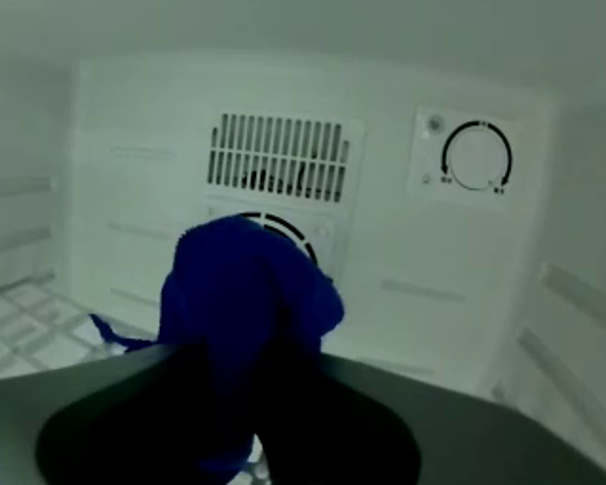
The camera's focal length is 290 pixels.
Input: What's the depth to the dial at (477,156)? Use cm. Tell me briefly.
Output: It's 15.9 centimeters away.
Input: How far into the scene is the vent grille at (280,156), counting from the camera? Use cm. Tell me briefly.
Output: It's roughly 16.8 centimeters from the lens.
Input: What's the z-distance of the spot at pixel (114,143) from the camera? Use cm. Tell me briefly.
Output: Maybe 17.1 centimeters.
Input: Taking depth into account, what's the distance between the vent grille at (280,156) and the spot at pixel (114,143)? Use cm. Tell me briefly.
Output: About 12.4 centimeters apart.
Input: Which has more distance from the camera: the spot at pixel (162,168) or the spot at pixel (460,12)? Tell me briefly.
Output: Farther: the spot at pixel (162,168)
